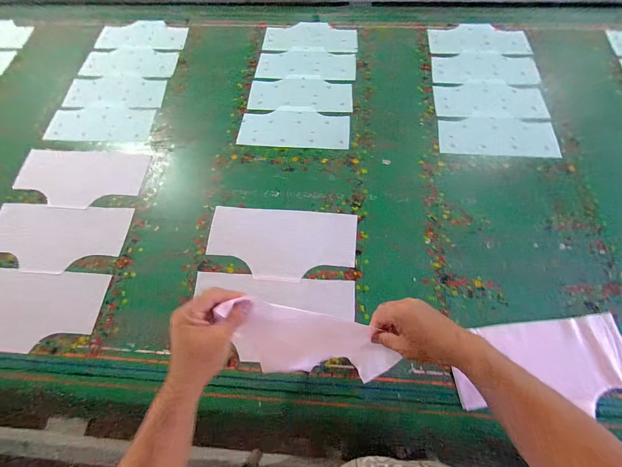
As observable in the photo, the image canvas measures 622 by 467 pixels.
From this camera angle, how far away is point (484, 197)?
643 mm

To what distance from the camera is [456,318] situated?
54.4 centimetres

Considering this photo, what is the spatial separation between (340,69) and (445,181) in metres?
0.44

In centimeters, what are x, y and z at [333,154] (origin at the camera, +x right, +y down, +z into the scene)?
(5.5, -19.6, 69.5)

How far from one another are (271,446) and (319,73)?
87.9cm

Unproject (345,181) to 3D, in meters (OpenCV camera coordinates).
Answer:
(0.082, -0.125, 0.669)

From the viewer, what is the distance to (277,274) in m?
0.59

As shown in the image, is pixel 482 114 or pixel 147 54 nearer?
pixel 482 114

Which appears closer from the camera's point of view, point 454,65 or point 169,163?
point 169,163

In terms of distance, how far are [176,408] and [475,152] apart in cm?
78.0

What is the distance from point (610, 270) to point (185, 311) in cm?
82.4

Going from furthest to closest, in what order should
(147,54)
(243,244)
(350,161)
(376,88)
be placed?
(147,54) → (376,88) → (350,161) → (243,244)

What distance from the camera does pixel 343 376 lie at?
0.52m

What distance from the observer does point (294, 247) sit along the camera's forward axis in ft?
1.99

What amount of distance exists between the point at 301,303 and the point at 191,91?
2.191 feet

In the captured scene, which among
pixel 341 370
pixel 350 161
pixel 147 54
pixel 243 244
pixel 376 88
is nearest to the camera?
pixel 341 370

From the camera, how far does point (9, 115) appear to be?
30.98 inches

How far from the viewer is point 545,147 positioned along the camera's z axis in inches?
26.87

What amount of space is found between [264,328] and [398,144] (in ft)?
1.77

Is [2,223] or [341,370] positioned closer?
[341,370]

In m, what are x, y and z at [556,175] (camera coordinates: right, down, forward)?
(0.559, -0.131, 0.637)

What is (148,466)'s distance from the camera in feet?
1.05

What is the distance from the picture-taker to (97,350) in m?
0.54
